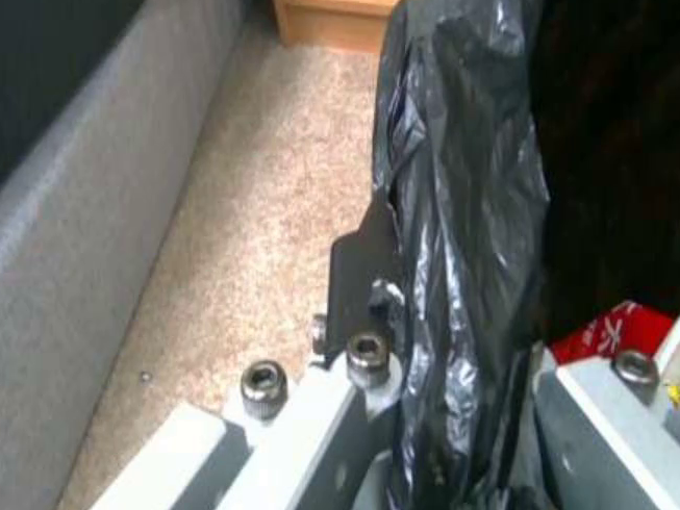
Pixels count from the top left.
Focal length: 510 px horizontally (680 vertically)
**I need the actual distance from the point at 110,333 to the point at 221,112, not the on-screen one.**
0.289 metres

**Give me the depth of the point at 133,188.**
0.516 metres

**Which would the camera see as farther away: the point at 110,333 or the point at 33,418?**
the point at 110,333

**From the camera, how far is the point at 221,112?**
0.694 metres

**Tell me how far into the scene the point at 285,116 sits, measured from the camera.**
0.671 metres

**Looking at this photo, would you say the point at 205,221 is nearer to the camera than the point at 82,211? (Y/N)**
N

